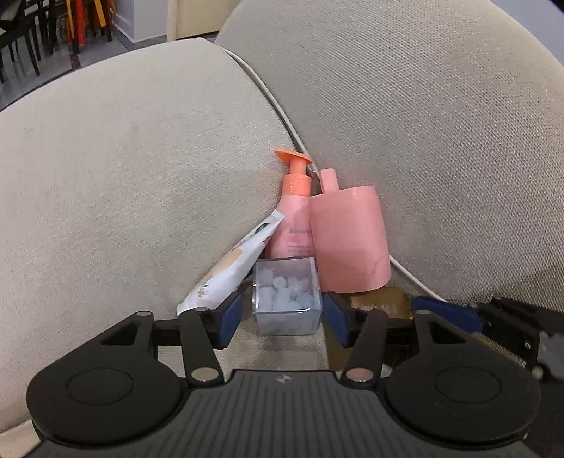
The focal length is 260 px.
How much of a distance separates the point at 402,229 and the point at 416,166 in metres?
0.052

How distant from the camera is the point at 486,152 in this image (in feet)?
0.446

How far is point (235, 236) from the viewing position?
0.199 m

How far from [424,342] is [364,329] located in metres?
0.022

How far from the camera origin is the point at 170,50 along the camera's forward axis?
0.209 metres

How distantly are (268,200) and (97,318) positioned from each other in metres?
0.165

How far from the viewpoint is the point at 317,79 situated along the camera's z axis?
20.1 cm

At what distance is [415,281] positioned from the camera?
19.1cm

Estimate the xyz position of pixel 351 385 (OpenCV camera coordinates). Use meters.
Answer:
(0.017, 0.038, 0.059)

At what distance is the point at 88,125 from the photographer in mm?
163

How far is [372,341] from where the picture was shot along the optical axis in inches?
3.05

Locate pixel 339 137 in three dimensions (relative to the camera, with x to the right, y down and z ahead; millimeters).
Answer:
(44, -83, 207)

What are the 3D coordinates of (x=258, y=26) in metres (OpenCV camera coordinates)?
(-0.030, -0.222, 0.214)

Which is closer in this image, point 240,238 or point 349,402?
point 349,402

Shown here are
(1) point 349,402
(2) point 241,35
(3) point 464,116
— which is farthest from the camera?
(2) point 241,35

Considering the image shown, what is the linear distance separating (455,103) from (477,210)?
0.253ft

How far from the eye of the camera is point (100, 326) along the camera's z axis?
0.473 ft

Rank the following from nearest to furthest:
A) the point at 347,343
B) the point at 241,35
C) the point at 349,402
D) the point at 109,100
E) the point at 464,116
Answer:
the point at 349,402 < the point at 347,343 < the point at 464,116 < the point at 109,100 < the point at 241,35

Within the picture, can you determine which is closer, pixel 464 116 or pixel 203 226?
pixel 464 116

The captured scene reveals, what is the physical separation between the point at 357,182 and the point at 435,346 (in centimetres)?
16.4

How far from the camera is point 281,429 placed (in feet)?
0.143

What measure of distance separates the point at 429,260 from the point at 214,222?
170mm
